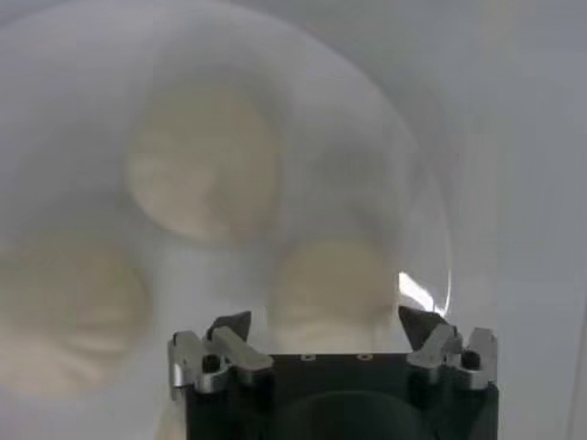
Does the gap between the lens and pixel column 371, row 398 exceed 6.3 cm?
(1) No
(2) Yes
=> 2
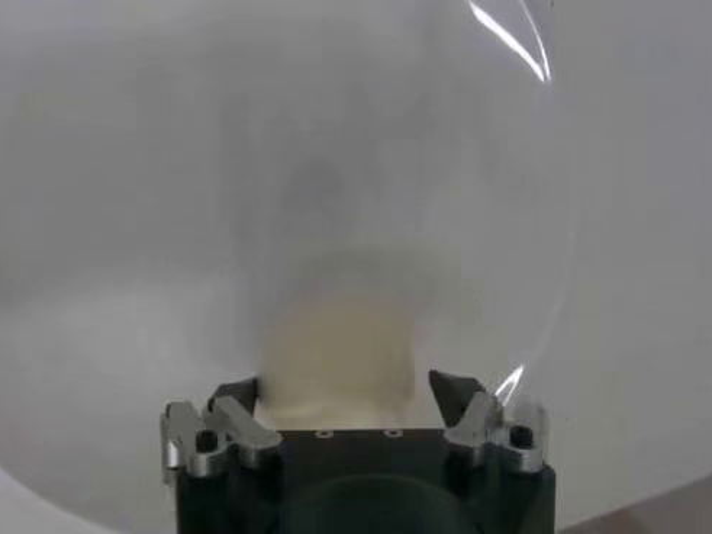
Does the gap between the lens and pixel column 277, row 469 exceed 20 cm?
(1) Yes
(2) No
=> 2
